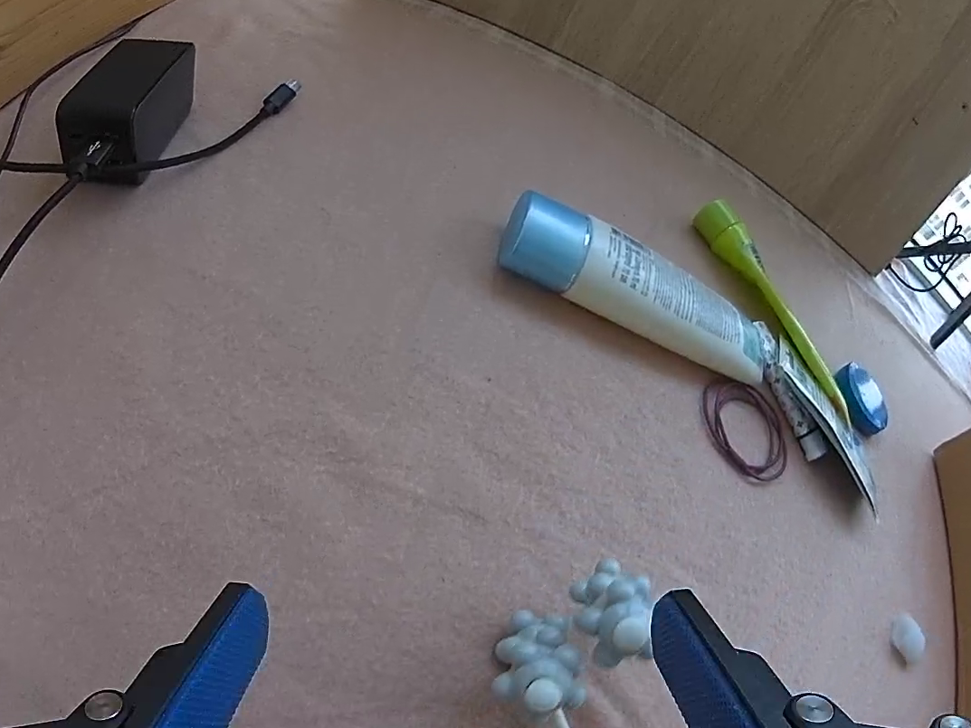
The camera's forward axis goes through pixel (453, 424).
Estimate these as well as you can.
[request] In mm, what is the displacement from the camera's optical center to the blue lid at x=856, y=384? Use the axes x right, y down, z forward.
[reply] (250, -32, 286)
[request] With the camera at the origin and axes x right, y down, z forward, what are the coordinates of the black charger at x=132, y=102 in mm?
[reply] (-120, -122, 151)
